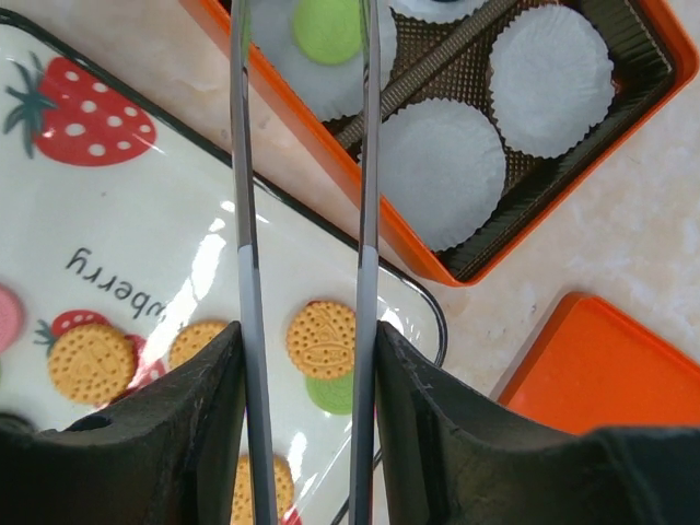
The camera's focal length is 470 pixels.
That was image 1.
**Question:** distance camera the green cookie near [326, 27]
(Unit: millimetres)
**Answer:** 283 millimetres.

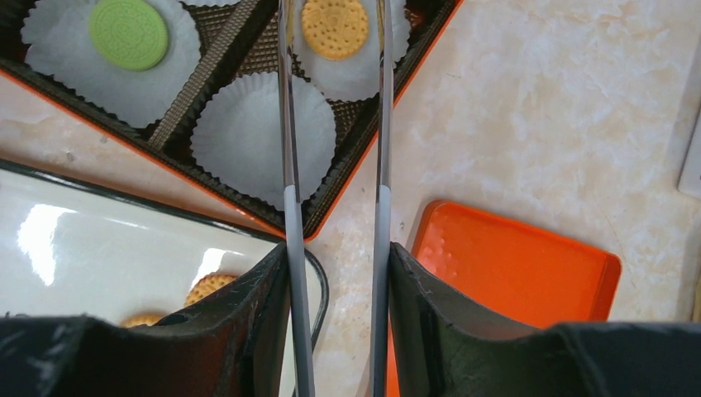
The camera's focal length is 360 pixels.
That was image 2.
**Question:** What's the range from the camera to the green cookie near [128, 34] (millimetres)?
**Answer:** 224 millimetres.

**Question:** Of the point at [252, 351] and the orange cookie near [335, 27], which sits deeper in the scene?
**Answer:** The orange cookie near [335, 27].

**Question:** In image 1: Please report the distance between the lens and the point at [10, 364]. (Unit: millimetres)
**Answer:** 269 millimetres.

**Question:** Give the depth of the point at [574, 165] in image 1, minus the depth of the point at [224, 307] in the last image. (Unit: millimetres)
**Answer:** 207 millimetres.

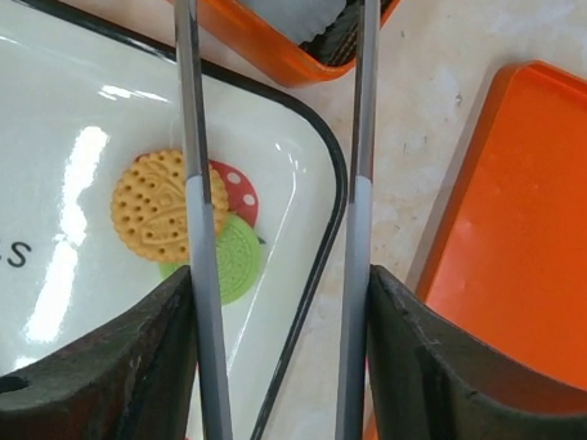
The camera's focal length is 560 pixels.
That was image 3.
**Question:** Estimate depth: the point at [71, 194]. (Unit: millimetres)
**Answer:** 238 millimetres.

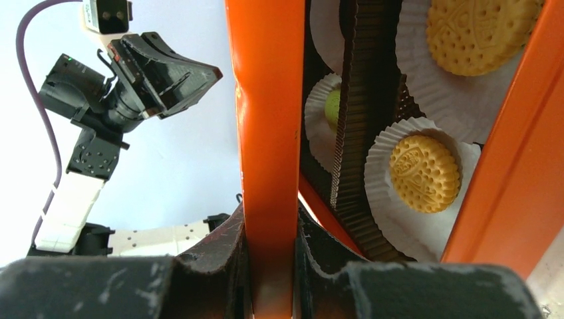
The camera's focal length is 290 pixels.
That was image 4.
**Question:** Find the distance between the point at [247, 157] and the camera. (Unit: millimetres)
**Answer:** 79 millimetres.

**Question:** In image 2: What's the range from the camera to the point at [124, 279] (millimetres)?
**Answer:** 246 millimetres.

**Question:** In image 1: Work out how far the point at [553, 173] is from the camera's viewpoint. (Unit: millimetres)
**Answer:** 296 millimetres.

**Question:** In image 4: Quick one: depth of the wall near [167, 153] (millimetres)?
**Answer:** 842 millimetres.

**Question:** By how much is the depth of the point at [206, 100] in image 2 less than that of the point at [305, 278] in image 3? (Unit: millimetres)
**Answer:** 41 millimetres.

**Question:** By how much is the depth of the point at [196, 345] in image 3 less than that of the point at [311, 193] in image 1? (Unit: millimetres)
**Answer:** 172 millimetres.

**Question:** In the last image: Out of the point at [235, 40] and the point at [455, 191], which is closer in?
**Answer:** The point at [235, 40].

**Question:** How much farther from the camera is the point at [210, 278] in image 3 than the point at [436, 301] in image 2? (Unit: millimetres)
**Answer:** 48 millimetres.

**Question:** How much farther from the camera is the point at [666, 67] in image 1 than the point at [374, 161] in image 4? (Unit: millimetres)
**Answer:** 70 millimetres.

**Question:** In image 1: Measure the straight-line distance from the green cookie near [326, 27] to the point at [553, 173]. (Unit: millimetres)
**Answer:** 164 millimetres.

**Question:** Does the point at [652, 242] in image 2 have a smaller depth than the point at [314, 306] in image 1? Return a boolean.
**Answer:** False

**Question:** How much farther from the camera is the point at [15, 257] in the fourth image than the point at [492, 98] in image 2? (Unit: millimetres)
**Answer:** 557 millimetres.

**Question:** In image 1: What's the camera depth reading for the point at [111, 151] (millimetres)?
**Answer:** 274 millimetres.

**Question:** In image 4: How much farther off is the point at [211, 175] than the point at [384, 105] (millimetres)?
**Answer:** 714 millimetres.

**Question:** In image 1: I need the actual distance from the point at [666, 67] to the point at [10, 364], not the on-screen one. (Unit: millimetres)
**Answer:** 433 millimetres.

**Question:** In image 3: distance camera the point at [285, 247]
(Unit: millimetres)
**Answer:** 260 millimetres.

